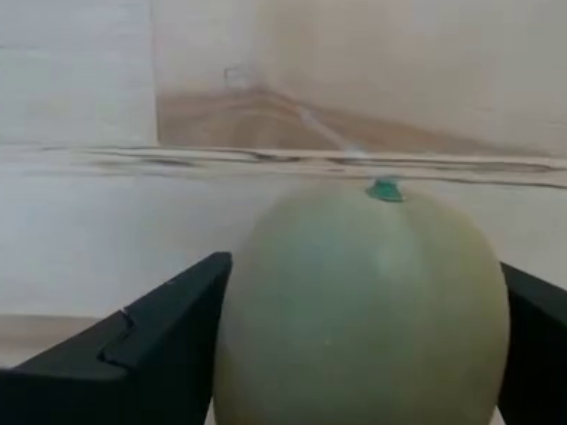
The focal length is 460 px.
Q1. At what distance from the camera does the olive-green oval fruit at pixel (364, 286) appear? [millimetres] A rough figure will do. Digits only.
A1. 73

